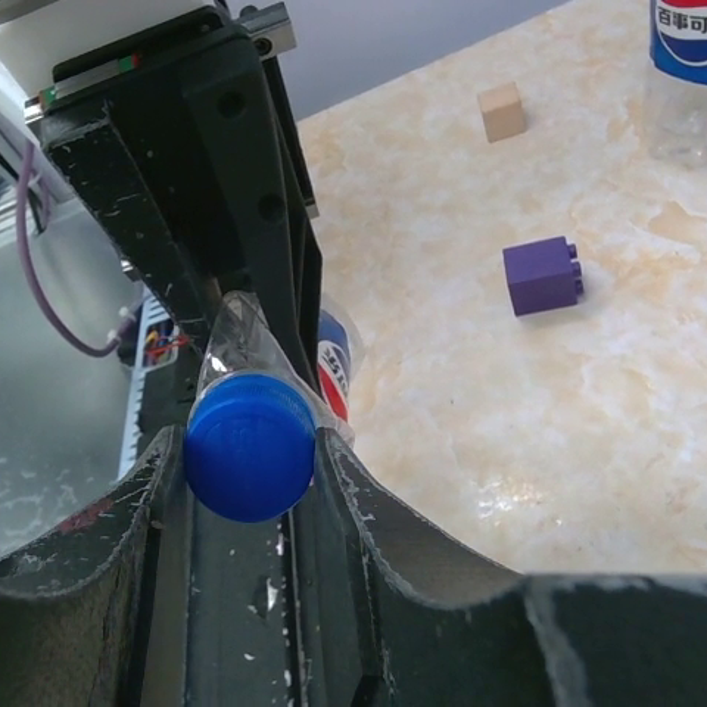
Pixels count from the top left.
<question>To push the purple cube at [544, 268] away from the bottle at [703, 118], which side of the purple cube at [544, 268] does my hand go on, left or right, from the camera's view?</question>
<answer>Right.</answer>
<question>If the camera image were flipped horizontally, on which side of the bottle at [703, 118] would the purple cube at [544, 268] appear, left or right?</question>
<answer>Right.</answer>
